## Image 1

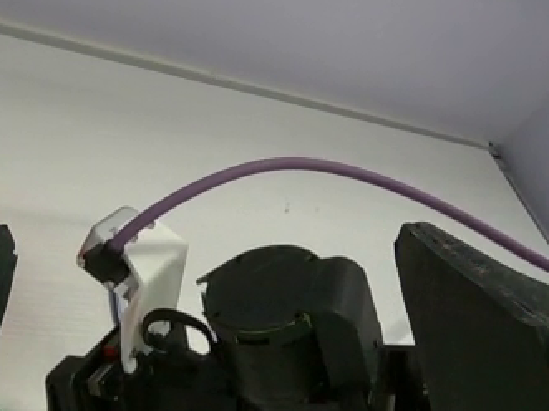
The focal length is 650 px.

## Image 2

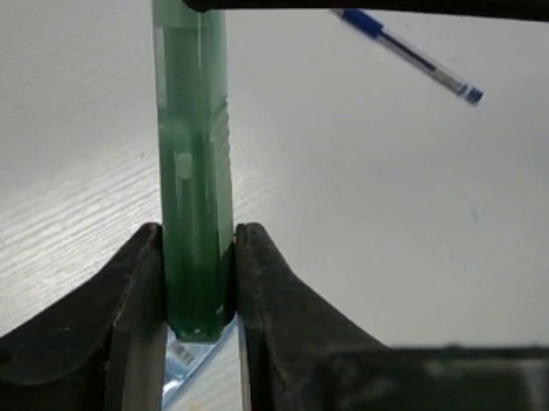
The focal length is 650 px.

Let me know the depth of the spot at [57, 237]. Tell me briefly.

Close to 32.2cm.

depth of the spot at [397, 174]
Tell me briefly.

40.8cm.

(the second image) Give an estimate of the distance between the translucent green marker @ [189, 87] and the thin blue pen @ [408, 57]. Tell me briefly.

About 36.9cm.

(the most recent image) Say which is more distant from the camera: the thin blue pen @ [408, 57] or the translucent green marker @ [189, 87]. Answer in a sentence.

The thin blue pen is deeper.

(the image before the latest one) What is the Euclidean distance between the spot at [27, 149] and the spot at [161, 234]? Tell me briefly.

Somewhere around 28.9cm.

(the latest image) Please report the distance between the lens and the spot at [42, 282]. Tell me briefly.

Approximately 31.0cm.

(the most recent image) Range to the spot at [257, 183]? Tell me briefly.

Roughly 37.4cm from the viewpoint.

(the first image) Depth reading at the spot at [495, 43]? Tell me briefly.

Depth: 92.5cm.

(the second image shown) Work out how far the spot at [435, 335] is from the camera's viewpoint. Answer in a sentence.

It's roughly 36.9cm from the lens.

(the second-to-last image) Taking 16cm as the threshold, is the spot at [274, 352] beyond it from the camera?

yes

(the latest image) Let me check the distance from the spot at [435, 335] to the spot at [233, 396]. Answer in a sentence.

I get 34.2cm.

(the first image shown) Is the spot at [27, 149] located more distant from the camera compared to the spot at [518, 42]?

no

